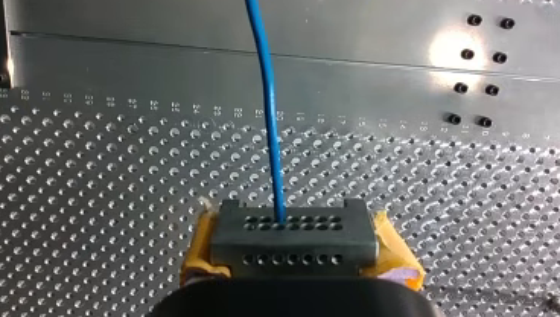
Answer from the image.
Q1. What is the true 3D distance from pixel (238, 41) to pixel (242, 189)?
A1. About 0.145 m.

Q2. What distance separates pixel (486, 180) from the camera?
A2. About 0.459 m.

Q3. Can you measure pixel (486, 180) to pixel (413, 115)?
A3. About 0.103 m.

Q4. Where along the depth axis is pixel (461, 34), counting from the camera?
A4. About 0.418 m.

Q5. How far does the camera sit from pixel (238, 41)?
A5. About 0.422 m.

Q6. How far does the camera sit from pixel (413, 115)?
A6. About 0.440 m.

